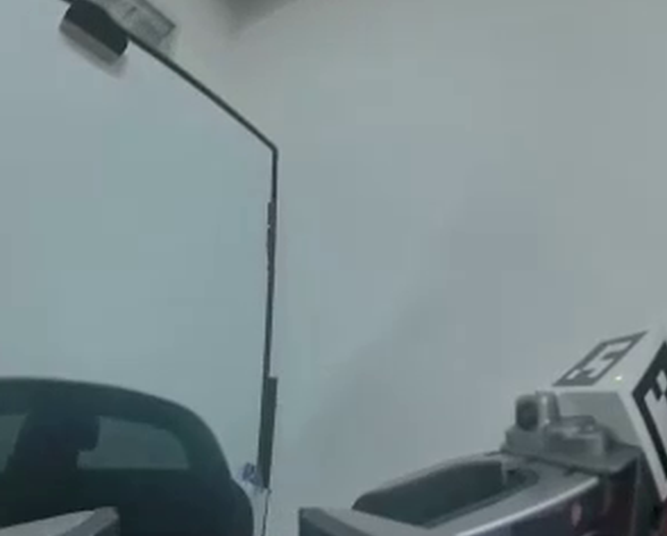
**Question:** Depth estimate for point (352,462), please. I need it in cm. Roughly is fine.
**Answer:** About 74 cm.

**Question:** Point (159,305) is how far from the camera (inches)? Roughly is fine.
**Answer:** About 19 in.

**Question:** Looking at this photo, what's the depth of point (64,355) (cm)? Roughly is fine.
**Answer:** About 33 cm.

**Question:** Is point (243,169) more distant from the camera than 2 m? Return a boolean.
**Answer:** False

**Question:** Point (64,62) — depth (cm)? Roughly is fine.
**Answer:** About 40 cm.

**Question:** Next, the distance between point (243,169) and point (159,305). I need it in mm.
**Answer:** About 402 mm.

